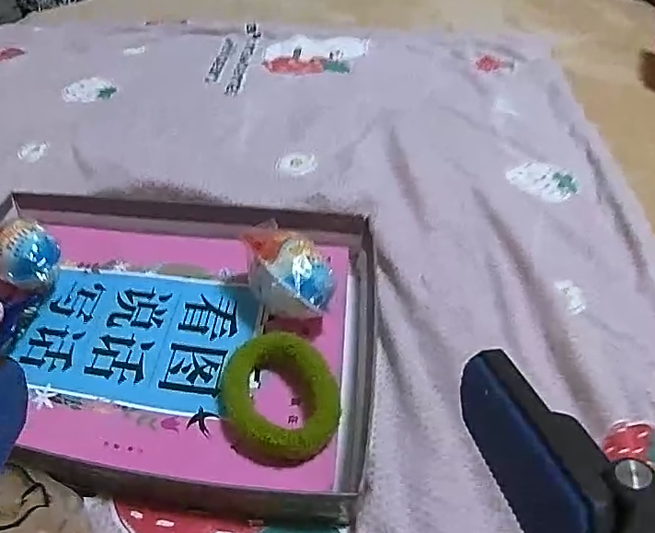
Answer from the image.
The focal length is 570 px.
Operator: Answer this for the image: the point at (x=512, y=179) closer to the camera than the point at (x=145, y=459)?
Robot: No.
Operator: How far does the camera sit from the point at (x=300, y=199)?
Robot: About 470 mm.
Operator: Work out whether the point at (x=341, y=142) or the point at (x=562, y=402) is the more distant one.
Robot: The point at (x=341, y=142).
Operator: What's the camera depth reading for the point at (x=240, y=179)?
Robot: About 488 mm.
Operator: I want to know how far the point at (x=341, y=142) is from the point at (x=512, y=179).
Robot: About 170 mm.
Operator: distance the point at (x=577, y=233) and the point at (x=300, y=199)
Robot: About 242 mm.
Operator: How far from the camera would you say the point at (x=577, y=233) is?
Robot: About 456 mm.
